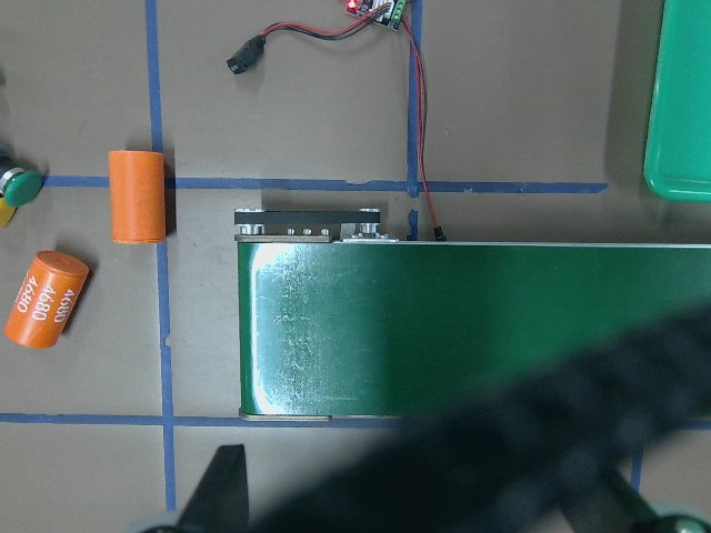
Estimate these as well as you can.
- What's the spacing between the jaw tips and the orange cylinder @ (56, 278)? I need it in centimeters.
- 41.5 cm.
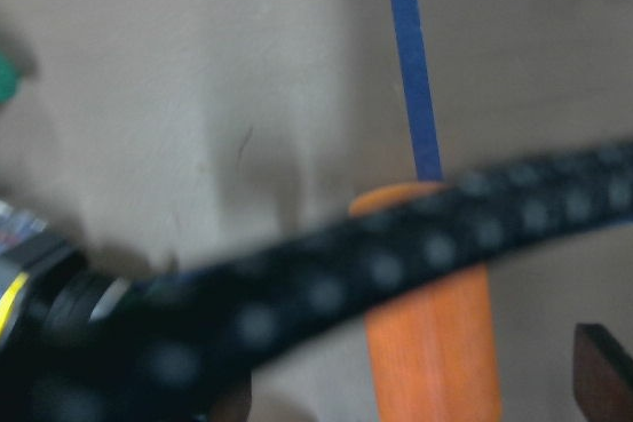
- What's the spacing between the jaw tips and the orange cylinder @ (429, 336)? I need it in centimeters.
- 2.1 cm.
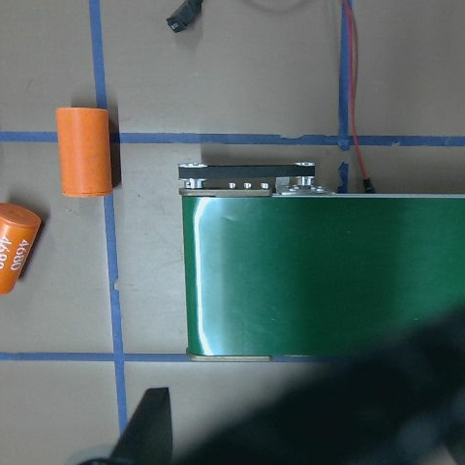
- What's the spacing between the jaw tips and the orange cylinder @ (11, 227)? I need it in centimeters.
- 37.8 cm.
